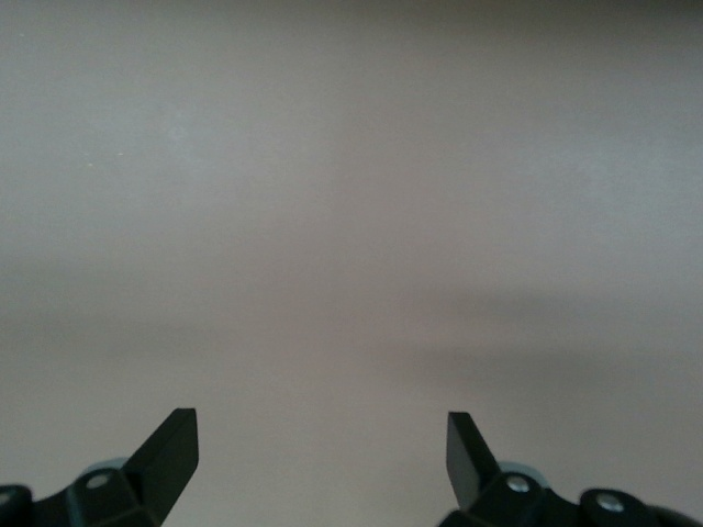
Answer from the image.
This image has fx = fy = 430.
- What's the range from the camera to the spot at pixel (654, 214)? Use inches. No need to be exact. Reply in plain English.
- Its depth is about 19 inches.
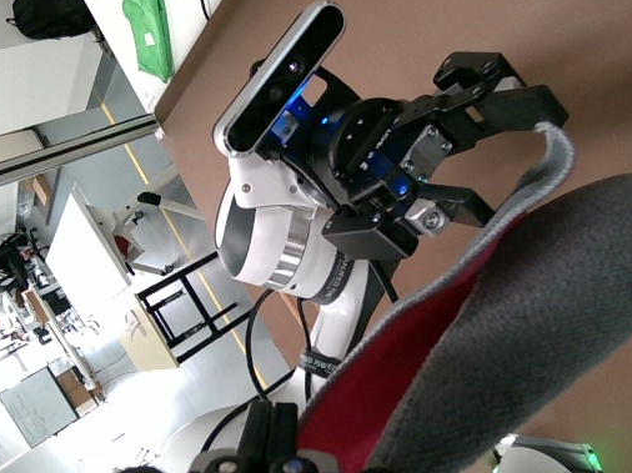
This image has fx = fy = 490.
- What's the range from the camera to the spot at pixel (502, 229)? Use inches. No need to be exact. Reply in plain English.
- Its depth is about 7 inches.
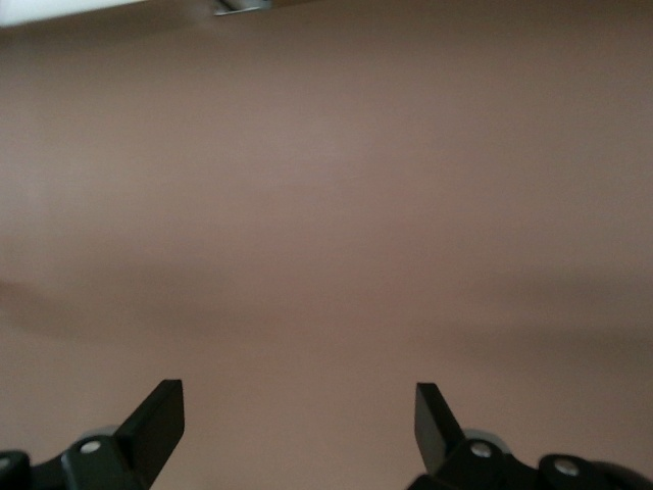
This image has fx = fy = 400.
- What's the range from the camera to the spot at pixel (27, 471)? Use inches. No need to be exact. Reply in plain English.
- Its depth is about 4 inches.
